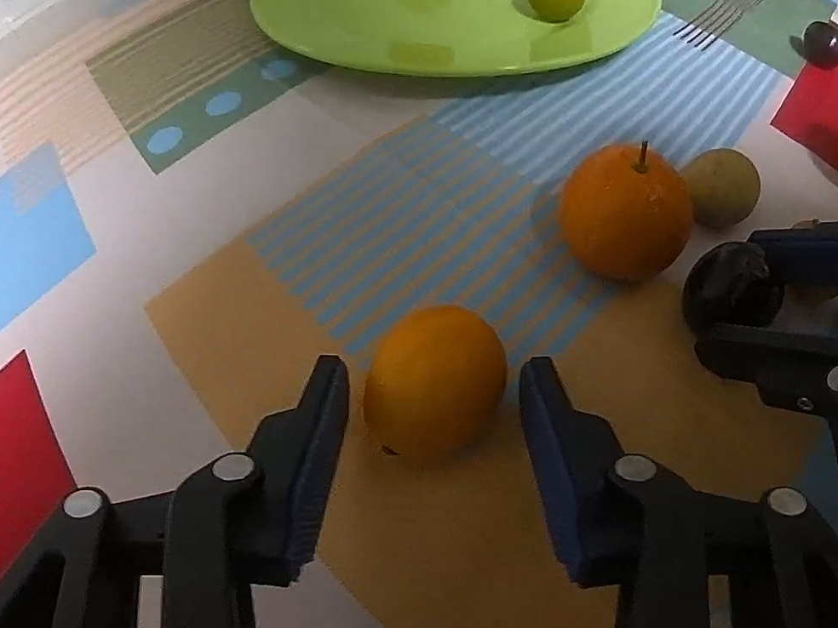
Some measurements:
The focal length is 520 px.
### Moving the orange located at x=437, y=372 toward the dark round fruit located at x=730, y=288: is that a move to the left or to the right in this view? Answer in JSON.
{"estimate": "right"}

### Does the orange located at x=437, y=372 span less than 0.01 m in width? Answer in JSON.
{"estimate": false}

